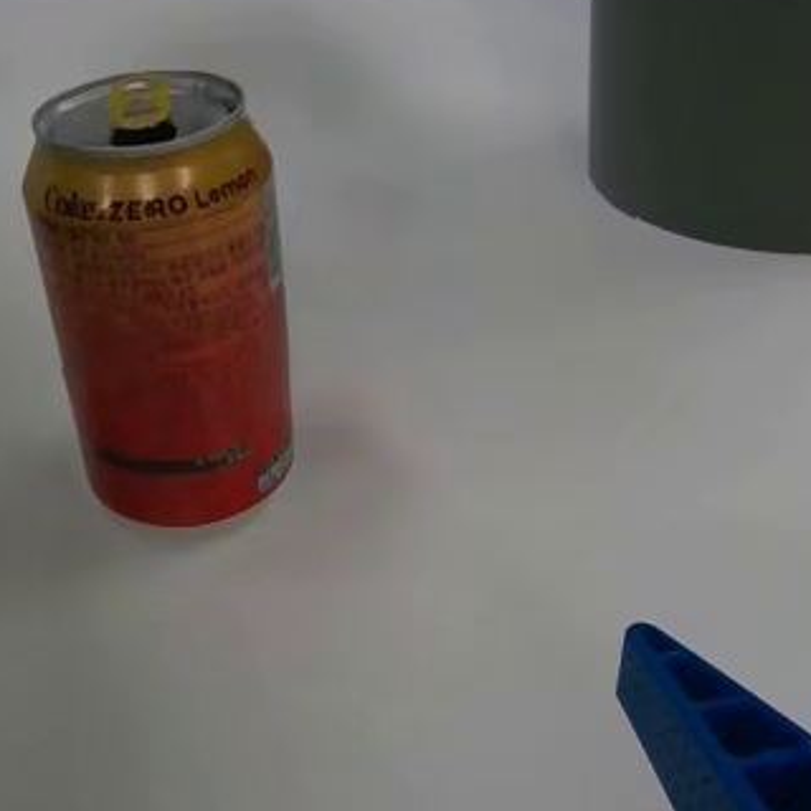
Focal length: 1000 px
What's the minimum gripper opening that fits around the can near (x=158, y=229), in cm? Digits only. 6.2
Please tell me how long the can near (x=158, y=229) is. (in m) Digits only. 0.127
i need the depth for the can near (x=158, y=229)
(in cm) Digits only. 23.9
